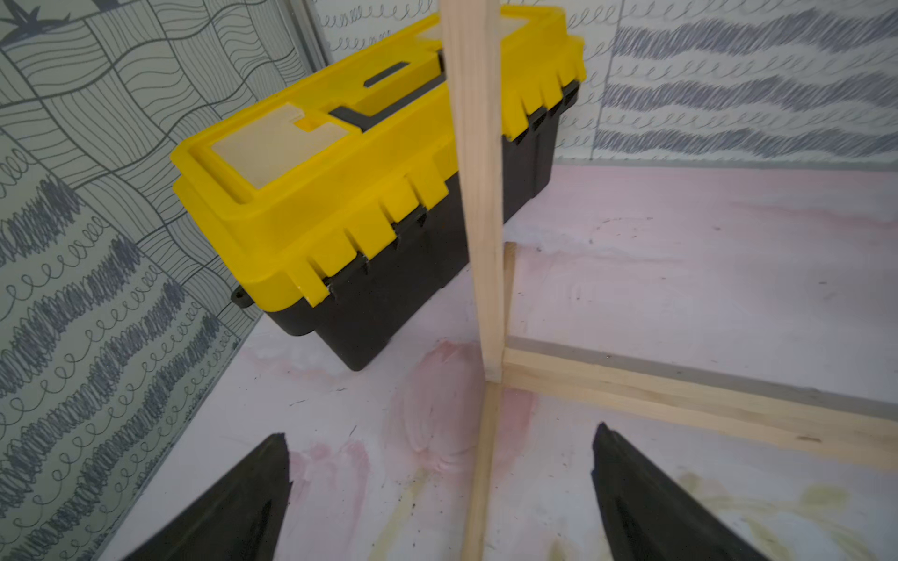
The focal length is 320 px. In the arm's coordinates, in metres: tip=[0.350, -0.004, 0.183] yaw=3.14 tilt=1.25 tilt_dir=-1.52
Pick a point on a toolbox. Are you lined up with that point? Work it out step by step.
Toolbox: pixel (339, 194)
Where the gripper would land if lowered vertically: (483, 527)
Gap right in the image ≈ -0.058 m
Gap up in the image ≈ 0.129 m
Image right, in the arm's axes = (cos(yaw), sin(yaw)) = (cos(3.14), sin(3.14)) = (-1.000, 0.002)
Image up, in the arm's axes = (-sin(yaw), cos(yaw)) = (-0.002, -1.000)
Move = gap right × image right + gap up × image up = -0.058 × (-1.000, 0.002) + 0.129 × (-0.002, -1.000) = (0.058, -0.129) m
New position = tip + move = (0.350, -0.004) + (0.058, -0.129) = (0.408, -0.133) m
Distance to move = √(0.058² + (-0.129)²) = 0.141 m
Lined up (within 0.02 m)? 0.141 ≥ 0.02, so no
